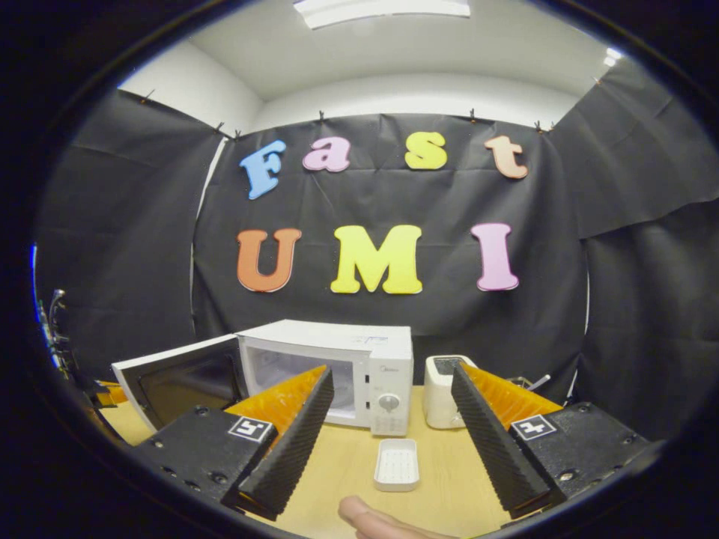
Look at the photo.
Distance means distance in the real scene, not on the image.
straight-line distance pixel [277, 223] to pixel [266, 172] ... 14 inches
straight-line distance pixel [304, 160] to pixel [305, 177] ... 5 inches
straight-line distance pixel [401, 191] to pixel [379, 382] ... 33 inches
